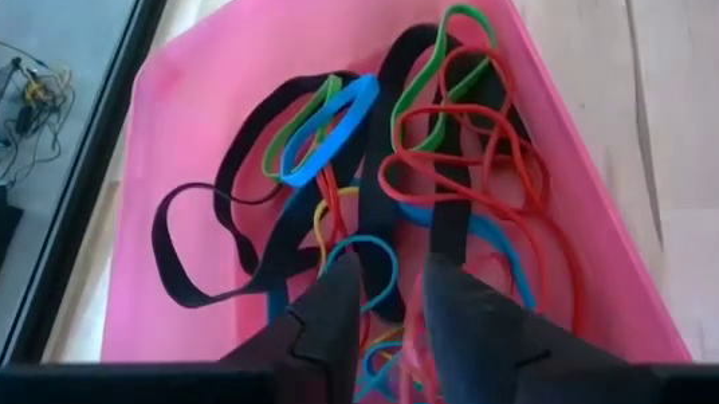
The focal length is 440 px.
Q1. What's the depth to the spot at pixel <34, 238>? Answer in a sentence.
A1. The picture puts the spot at pixel <34, 238> at a depth of 1.997 m.

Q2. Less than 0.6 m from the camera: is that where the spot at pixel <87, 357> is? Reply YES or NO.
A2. YES

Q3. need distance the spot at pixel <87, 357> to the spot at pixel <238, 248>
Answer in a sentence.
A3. The estimated distance from the spot at pixel <238, 248> to the spot at pixel <87, 357> is 0.140 m.

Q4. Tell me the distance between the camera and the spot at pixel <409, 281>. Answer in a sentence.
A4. The camera sees the spot at pixel <409, 281> at a depth of 0.177 m.

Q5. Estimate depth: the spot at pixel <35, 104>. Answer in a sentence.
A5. The spot at pixel <35, 104> has a depth from the camera of 2.442 m.

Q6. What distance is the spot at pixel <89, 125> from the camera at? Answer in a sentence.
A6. The estimated depth of the spot at pixel <89, 125> from the camera is 0.353 m.

